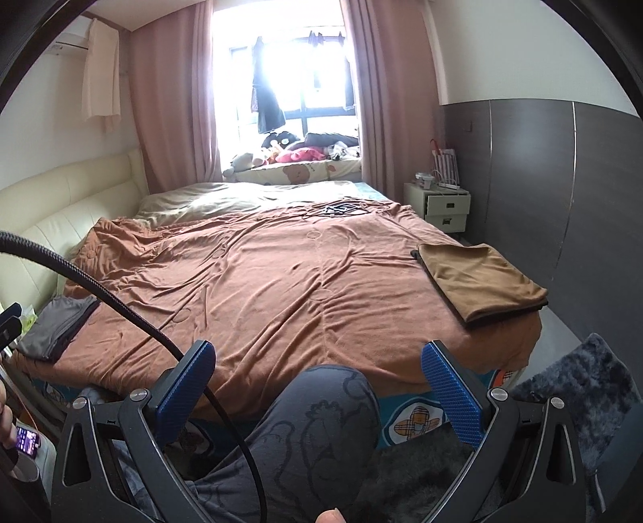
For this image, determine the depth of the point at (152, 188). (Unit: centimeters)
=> 164.5 centimeters
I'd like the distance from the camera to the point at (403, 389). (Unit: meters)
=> 0.418 meters
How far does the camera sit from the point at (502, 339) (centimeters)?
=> 45.3 centimeters
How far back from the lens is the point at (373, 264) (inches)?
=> 26.7 inches
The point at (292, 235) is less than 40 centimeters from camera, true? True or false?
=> false
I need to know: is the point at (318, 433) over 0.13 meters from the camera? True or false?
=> true
